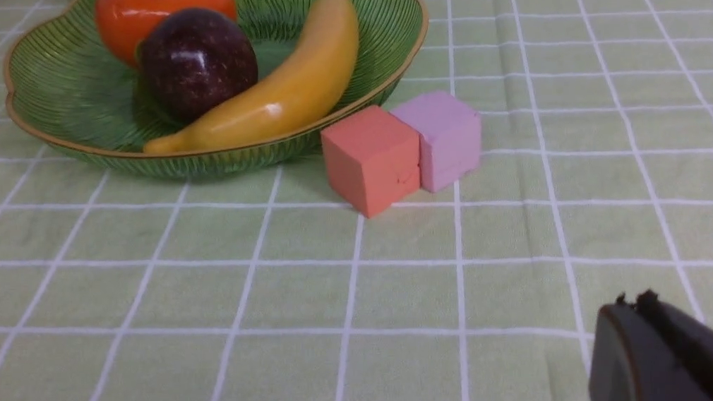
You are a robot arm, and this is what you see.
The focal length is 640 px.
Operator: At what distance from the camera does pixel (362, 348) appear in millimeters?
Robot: 261
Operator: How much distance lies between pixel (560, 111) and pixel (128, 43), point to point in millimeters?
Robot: 254
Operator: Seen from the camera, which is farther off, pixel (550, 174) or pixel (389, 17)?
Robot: pixel (389, 17)
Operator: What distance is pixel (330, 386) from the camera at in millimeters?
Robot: 250
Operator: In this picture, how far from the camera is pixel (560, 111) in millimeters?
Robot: 366
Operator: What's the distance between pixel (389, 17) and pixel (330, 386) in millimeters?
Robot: 261
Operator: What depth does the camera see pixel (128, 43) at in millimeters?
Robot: 381
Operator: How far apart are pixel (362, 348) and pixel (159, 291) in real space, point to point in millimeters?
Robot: 99
